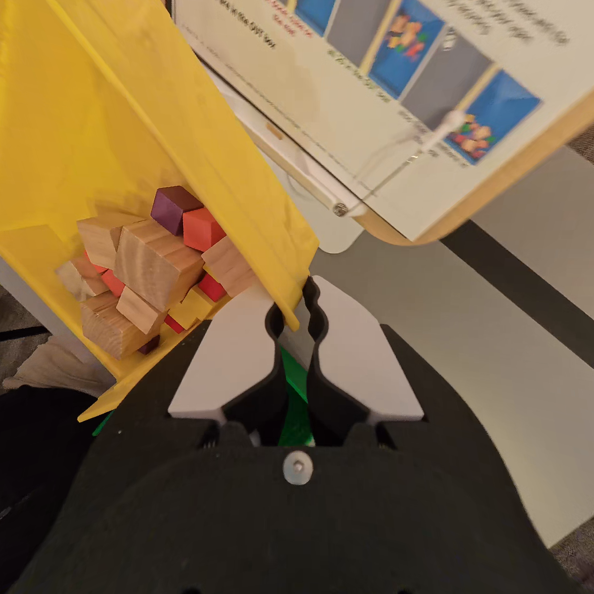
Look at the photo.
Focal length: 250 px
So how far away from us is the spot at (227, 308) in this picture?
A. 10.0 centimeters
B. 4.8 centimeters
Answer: A
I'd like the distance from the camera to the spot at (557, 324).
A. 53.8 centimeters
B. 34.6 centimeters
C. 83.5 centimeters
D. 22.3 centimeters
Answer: B
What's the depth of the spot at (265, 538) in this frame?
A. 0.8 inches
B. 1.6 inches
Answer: B
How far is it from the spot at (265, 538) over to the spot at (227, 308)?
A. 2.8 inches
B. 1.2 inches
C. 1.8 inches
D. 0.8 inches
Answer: A
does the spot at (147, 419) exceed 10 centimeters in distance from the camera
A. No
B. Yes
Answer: A
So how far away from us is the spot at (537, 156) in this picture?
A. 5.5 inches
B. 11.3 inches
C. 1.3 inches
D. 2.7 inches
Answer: A
